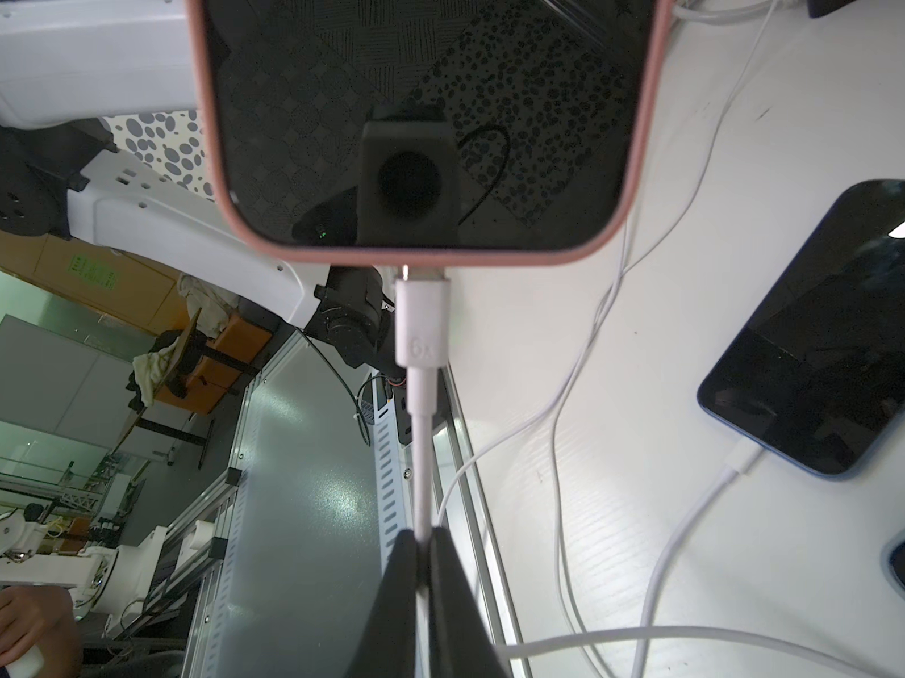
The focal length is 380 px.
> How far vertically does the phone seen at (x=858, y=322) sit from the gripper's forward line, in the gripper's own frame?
Up: 0.7 cm
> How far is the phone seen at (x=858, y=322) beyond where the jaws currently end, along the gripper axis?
11.2 cm
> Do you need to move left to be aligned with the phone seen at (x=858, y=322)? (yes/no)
No
